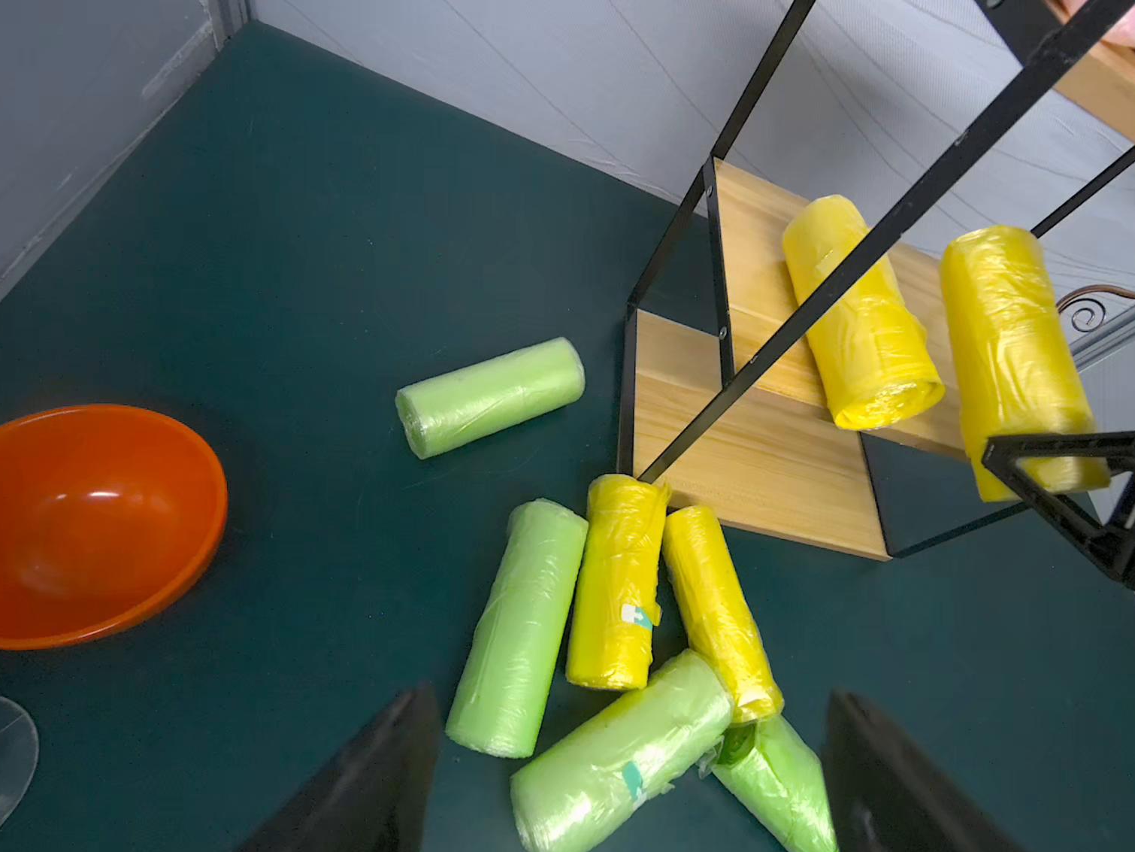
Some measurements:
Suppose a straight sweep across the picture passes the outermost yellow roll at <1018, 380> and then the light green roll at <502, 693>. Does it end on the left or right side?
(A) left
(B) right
A
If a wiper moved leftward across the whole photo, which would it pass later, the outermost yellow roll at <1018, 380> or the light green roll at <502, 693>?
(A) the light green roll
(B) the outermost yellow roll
A
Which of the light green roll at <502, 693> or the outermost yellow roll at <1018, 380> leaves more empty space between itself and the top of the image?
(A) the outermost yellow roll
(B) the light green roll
B
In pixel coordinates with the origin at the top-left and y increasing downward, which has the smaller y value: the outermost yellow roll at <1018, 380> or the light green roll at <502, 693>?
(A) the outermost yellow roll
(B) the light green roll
A
